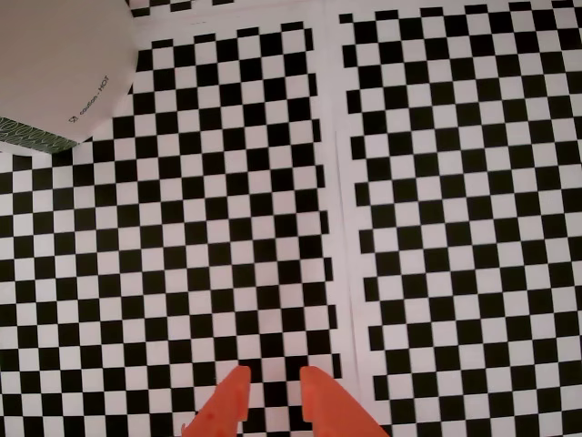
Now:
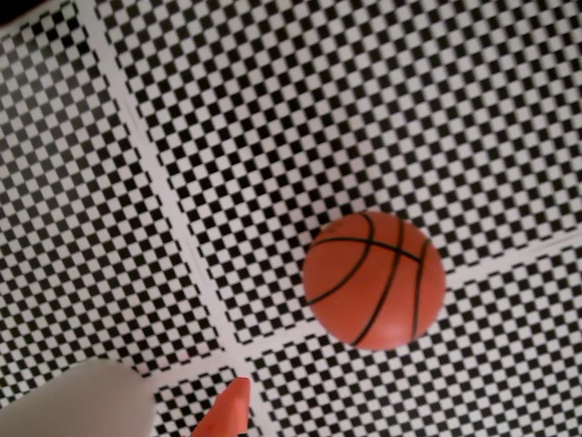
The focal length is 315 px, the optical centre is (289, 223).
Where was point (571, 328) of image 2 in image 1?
out of view
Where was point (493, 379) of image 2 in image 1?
out of view
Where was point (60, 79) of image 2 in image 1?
out of view
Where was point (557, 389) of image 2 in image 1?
out of view
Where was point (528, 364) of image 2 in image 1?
out of view
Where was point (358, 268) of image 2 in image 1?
out of view
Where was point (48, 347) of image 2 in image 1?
out of view
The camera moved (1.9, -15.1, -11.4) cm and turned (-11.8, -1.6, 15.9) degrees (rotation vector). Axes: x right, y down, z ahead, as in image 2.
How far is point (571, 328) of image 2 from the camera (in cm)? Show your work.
Same point in image 1: out of view, so can't triangulate
Depth by eye ≈ 17.7 cm
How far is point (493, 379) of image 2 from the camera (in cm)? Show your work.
Same point in image 1: out of view, so can't triangulate
Depth by eye ≈ 18.5 cm
